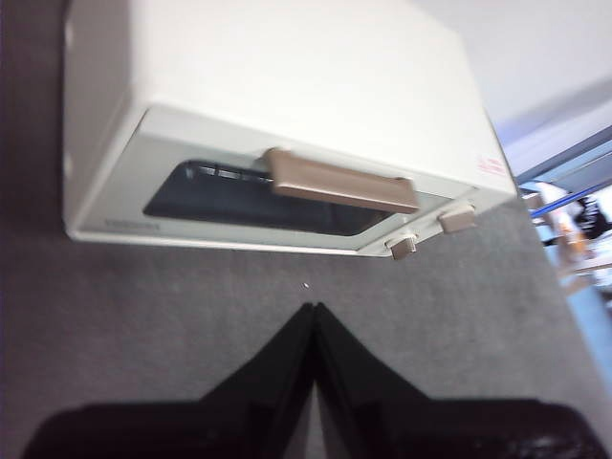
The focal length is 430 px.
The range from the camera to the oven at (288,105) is 27.0 cm.
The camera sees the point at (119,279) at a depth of 36.9 cm.
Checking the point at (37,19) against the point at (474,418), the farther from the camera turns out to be the point at (37,19).
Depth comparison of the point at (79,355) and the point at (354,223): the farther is the point at (354,223).
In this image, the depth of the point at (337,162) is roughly 29.4 cm.
